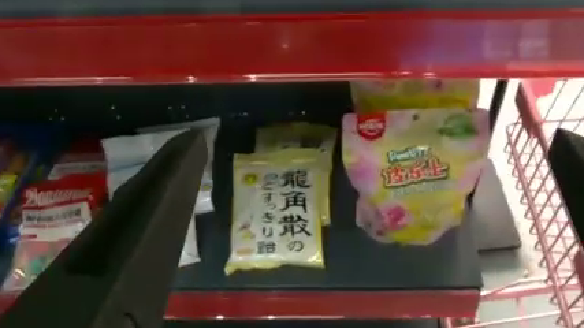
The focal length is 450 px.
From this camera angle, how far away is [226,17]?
0.877 feet

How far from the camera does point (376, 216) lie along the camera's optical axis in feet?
2.01

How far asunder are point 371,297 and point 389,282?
0.03 meters

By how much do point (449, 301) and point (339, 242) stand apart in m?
0.18

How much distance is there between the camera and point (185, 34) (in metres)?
0.27

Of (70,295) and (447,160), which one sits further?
(447,160)

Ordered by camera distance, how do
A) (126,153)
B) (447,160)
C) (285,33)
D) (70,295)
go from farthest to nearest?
(126,153) > (447,160) > (285,33) > (70,295)

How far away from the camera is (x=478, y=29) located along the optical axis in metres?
0.26

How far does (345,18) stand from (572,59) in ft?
0.48

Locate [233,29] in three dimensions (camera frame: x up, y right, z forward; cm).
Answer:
(8.0, -3.4, 26.8)

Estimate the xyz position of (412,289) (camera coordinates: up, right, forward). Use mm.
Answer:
(-176, 170, 611)

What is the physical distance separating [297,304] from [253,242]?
0.11m

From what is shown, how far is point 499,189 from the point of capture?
1259mm

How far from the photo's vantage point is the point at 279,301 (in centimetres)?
62.8

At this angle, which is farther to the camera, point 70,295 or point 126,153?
point 126,153

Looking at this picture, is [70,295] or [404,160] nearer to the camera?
[70,295]

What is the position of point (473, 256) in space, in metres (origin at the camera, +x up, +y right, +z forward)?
(-0.137, 0.269, 0.632)

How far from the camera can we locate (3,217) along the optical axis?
0.70 meters

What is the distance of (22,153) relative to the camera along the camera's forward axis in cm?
75.7

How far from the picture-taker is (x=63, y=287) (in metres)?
0.07

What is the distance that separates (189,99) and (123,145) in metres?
0.13

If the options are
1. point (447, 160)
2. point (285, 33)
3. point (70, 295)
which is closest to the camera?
point (70, 295)
